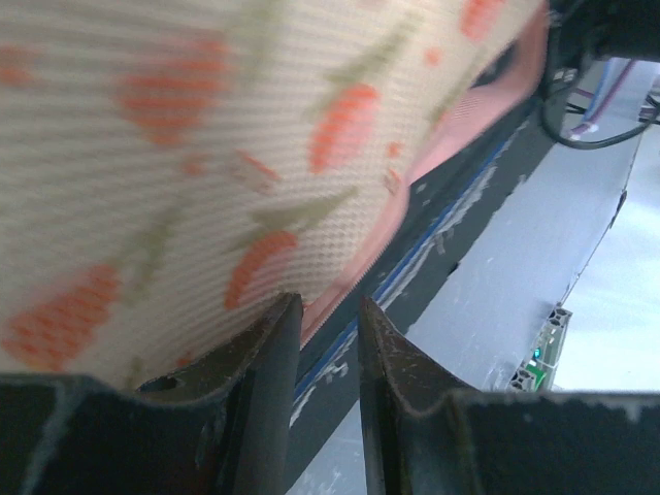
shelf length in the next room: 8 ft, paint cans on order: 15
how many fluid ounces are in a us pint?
there are 16 us fluid ounces in a us pint.
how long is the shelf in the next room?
8 ft
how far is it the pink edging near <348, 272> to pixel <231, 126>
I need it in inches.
3
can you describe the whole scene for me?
a pale, textured cloth or mat with an orange-red and green print and a pink border fills the upper left, with two dark gripper fingers at the bottom reaching toward its edge. beneath it is a dark surface with a blue line and a worn edge, next to a smooth pale grey area. some cables show at the top right, and there's a small device with a green light at the lower right.
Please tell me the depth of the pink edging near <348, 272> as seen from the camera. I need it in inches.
7
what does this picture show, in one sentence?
it's a close-up from a gripper with two dark fingers at the pink edge of a pale, patterned piece of fabric or matting.
